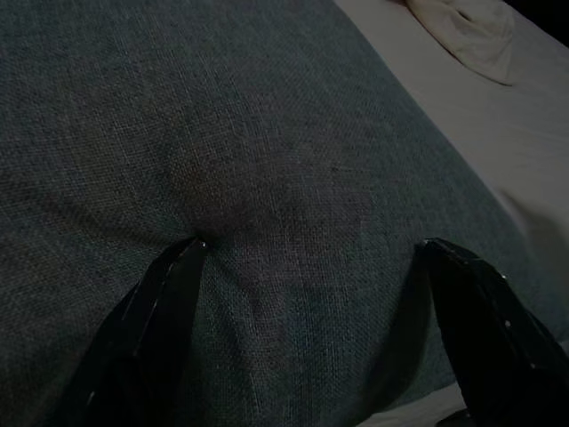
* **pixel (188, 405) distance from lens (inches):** 4
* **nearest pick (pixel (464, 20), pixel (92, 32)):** pixel (92, 32)
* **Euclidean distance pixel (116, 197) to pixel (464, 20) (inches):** 27
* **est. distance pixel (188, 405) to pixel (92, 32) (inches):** 4
